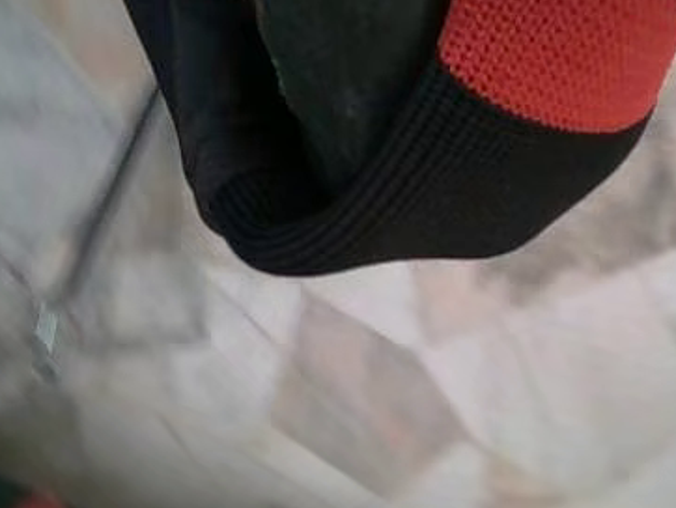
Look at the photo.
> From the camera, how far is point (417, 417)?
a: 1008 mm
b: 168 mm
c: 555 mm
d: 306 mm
a: 1008 mm
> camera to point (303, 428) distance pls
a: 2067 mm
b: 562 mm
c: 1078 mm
c: 1078 mm
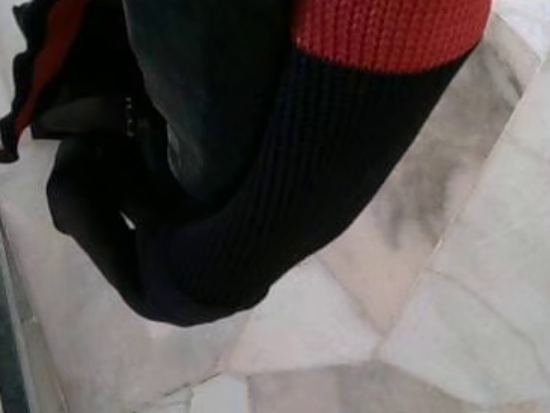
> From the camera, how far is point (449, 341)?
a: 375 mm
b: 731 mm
b: 731 mm
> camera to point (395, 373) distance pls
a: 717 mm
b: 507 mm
a: 717 mm
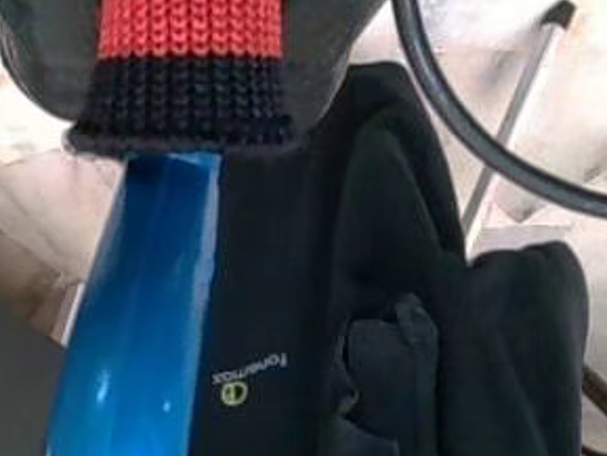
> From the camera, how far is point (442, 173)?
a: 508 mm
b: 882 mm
b: 882 mm
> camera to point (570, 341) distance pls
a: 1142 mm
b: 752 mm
b: 752 mm
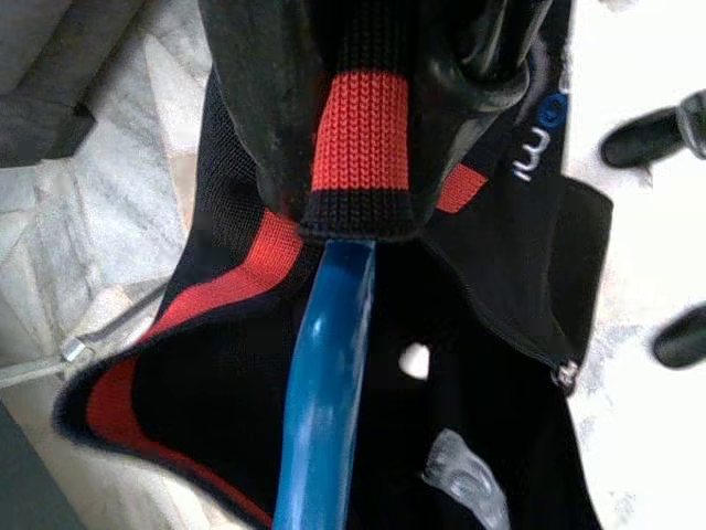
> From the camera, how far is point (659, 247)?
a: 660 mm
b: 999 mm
a: 660 mm
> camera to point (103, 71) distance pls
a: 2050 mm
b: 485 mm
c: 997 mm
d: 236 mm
c: 997 mm
